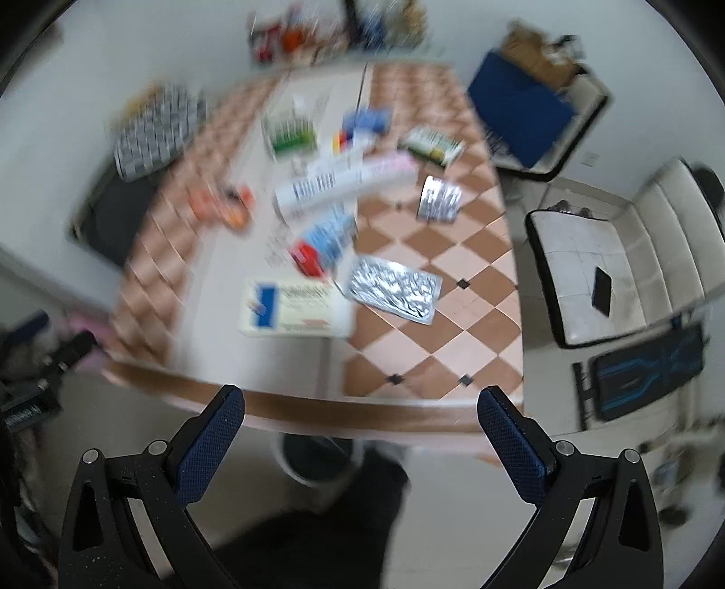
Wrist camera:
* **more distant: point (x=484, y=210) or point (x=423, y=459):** point (x=423, y=459)
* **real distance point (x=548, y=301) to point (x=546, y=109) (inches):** 26.4
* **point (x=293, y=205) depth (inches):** 16.3
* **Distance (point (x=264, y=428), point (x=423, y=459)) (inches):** 31.6
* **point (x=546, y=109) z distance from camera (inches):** 23.7
